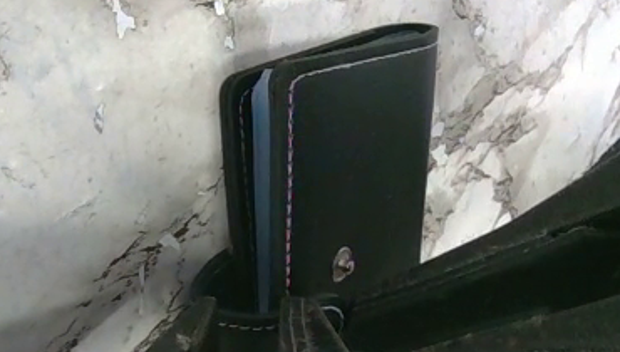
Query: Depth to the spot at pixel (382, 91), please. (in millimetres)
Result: Maybe 181 millimetres.
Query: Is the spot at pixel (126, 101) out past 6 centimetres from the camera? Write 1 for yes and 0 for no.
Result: 1
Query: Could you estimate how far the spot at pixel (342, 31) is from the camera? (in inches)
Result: That's 7.6 inches.
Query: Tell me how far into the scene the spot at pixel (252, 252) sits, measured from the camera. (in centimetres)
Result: It's 16.6 centimetres away.
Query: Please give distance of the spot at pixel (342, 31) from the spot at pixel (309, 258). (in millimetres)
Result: 62 millimetres
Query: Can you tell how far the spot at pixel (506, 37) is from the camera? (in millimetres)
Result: Depth: 274 millimetres.
